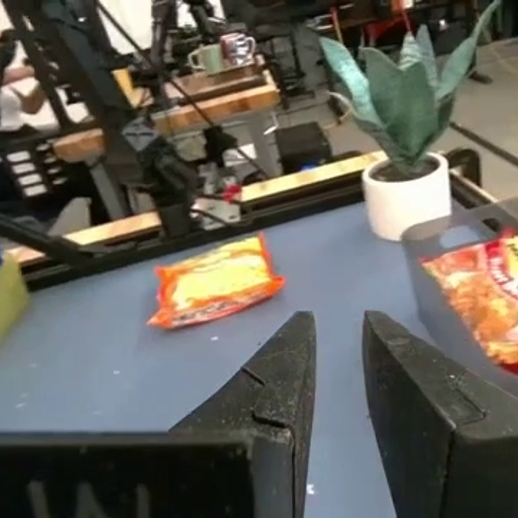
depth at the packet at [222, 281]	19 inches
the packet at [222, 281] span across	5 inches
